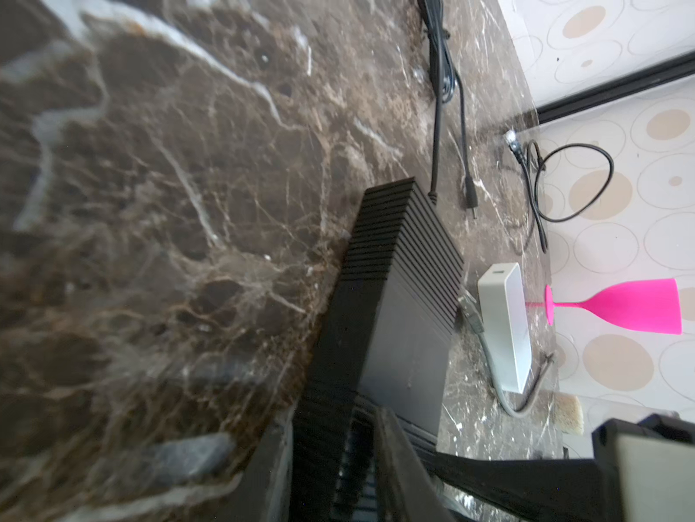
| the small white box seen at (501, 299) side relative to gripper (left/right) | Right |
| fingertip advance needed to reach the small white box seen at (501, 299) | 15.1 centimetres |
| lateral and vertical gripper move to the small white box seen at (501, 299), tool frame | Right 15.2 centimetres, then down 5.5 centimetres |
